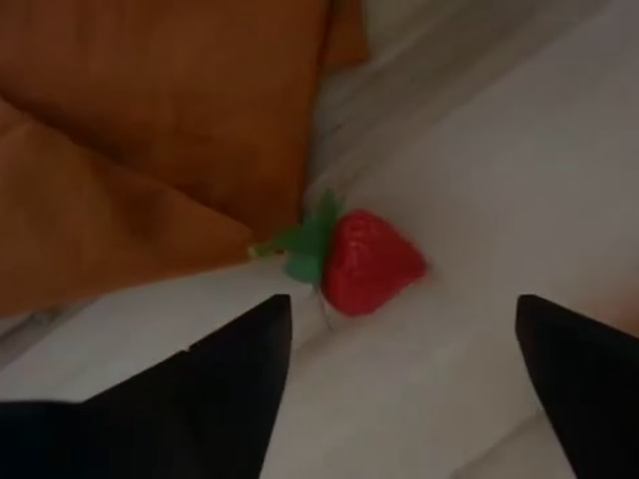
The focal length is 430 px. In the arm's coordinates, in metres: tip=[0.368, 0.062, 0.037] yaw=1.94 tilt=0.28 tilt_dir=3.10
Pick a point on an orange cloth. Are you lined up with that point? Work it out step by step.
Orange cloth: at (113, 133)
Where the gripper would land: (392, 297)
Offset right in the image ≈ -0.083 m
Offset up in the image ≈ 0.050 m
Image right, in the arm's axes = (cos(yaw), sin(yaw)) = (cos(1.94), sin(1.94)) = (-0.361, 0.933)
Image up, in the arm's axes = (-sin(yaw), cos(yaw)) = (-0.933, -0.361)
Move = offset right × image right + offset up × image up = -0.083 × (-0.361, 0.933) + 0.050 × (-0.933, -0.361) = (-0.017, -0.095) m
New position = tip + move = (0.368, 0.062) + (-0.017, -0.095) = (0.351, -0.033) m
Distance to move = √((-0.017)² + (-0.095)²) = 0.097 m
Lined up (within 0.02 m)? 0.097 ≥ 0.02, so no
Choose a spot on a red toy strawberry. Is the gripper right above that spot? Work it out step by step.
Red toy strawberry: at (368, 261)
Where the gripper would land: (392, 297)
Offset right in the image ≈ -0.007 m
Offset up in the image ≈ 0.011 m
Image right, in the arm's axes = (cos(yaw), sin(yaw)) = (cos(1.94), sin(1.94)) = (-0.361, 0.933)
Image up, in the arm's axes = (-sin(yaw), cos(yaw)) = (-0.933, -0.361)
Move = offset right × image right + offset up × image up = -0.007 × (-0.361, 0.933) + 0.011 × (-0.933, -0.361) = (-0.008, -0.011) m
New position = tip + move = (0.368, 0.062) + (-0.008, -0.011) = (0.360, 0.051) m
Distance to move = √((-0.008)² + (-0.011)²) = 0.014 m
Lined up (within 0.02 m)? 0.014 < 0.02, so yes
